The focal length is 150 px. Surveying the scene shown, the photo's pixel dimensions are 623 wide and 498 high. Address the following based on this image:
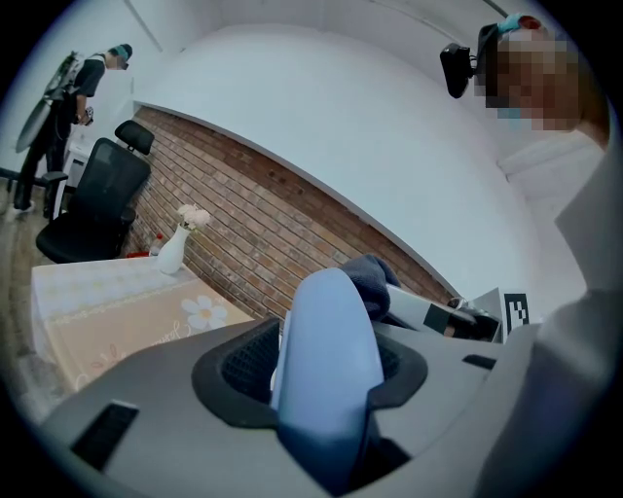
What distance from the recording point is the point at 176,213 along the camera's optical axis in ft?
2.488

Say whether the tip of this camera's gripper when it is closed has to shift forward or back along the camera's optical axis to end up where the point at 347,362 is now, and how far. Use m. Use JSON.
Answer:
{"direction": "back", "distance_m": 0.050}

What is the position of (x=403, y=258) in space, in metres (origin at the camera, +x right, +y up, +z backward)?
(0.553, -0.067, -0.793)

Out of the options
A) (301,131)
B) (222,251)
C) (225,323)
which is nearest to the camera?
(225,323)

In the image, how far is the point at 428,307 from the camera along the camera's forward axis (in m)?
0.100

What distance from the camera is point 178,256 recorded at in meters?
0.480

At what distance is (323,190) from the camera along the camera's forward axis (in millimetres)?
704

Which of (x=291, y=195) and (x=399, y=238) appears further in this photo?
(x=291, y=195)

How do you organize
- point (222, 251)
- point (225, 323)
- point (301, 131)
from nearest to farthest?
1. point (225, 323)
2. point (301, 131)
3. point (222, 251)

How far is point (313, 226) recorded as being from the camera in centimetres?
77.6

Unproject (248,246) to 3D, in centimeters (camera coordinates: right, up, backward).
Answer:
(-33.5, 0.3, -76.0)

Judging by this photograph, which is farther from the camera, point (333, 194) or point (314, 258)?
point (314, 258)

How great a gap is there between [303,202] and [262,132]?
0.440 meters

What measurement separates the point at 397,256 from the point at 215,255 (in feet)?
3.455

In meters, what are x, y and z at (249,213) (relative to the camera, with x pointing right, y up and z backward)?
(-0.335, 0.185, -0.764)

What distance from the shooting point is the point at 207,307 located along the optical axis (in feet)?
1.590

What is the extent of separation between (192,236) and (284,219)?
58.7 cm

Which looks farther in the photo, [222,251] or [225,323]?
[222,251]

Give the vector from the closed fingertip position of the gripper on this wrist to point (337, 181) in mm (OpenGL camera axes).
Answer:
(115, 359, -533)

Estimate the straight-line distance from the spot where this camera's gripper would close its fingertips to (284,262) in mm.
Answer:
671

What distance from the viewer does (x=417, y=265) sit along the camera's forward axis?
2.613ft

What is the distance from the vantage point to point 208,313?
46.2 centimetres

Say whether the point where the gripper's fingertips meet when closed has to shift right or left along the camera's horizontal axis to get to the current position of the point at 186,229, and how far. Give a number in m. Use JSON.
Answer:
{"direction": "left", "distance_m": 0.477}

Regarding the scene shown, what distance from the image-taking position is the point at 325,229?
30.62 inches

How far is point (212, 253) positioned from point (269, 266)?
347 millimetres

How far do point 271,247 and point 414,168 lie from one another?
0.890 m

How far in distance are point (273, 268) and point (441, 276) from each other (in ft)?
3.142
